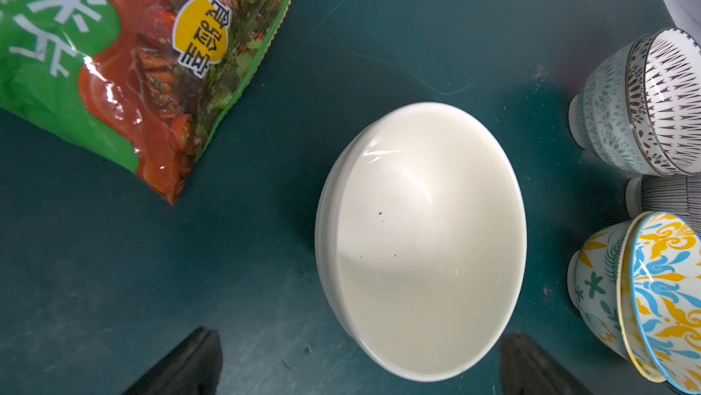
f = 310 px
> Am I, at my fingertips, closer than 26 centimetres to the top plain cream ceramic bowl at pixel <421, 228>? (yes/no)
Yes.
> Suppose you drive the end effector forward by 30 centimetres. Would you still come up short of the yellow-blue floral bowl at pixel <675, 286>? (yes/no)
No.
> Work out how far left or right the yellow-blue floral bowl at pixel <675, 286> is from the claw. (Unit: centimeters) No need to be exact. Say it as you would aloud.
Right twenty-six centimetres.
